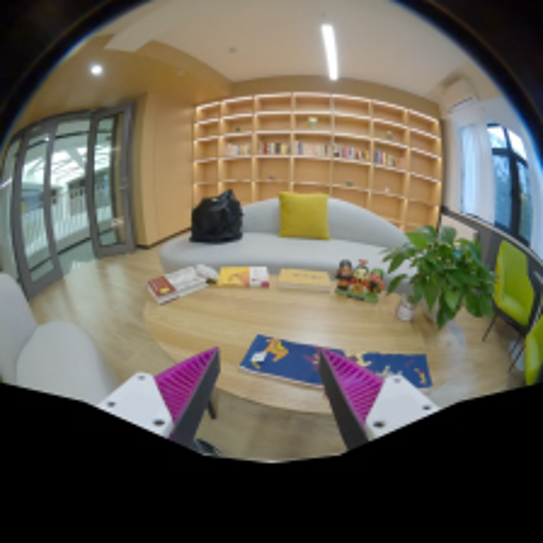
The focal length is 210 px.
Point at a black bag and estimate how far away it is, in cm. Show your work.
Position in the image: (216, 219)
Opposite edges: (192, 216), (241, 216)
Size in the image = 241 - 192 = 49 px
Actual size: about 34.3 cm
Distance from the camera = focal length * actual size / size in the image = 210 * 34.3 / 49 = 147.0 cm
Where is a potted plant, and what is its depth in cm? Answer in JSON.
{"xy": [444, 267], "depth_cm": 46.7}
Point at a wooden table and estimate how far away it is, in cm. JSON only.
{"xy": [183, 318], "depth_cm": 61.3}
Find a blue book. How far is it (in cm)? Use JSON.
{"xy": [287, 359], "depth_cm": 48.7}
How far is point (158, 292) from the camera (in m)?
0.68
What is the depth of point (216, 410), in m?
0.75
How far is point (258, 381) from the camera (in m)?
0.43
